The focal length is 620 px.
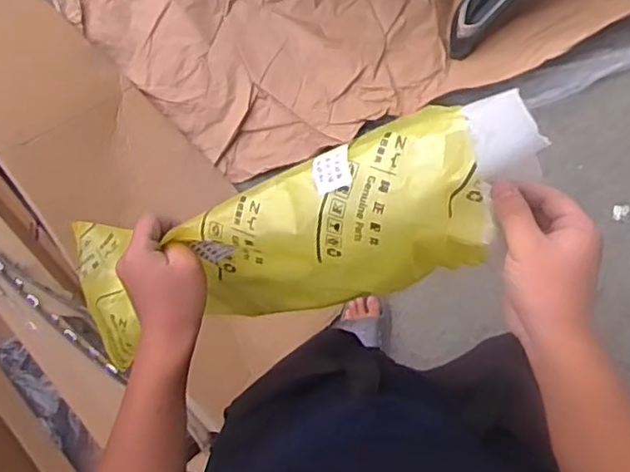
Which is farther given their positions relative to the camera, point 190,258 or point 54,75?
point 54,75

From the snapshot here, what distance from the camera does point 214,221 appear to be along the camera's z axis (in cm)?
53.9

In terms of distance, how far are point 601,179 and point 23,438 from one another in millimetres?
1436

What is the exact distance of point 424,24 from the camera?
1.535m

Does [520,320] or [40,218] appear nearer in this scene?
[520,320]

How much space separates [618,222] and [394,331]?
0.573 meters

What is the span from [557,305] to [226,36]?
4.111ft

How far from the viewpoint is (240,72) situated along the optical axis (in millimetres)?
1522

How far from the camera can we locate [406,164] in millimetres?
466

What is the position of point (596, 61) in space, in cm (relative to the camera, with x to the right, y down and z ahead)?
(64.3, -39.9, 146.8)

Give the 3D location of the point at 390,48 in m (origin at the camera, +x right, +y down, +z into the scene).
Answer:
(0.184, -0.459, 1.539)

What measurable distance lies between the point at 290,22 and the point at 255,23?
0.084 metres

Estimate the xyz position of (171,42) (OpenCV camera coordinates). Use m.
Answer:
(-0.352, -0.474, 1.512)

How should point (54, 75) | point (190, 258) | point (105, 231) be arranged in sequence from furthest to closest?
point (54, 75), point (105, 231), point (190, 258)

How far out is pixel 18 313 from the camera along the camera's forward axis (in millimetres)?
1286

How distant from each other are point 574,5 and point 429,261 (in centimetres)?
113.2

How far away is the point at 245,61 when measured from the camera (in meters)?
1.522

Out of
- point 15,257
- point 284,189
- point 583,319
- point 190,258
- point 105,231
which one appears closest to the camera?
point 583,319

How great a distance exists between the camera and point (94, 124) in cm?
143.5

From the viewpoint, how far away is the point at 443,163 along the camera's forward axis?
0.453 meters

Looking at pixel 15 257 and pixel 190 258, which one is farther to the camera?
pixel 15 257

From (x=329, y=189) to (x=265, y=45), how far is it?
1.134m

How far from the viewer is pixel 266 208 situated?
1.708 ft
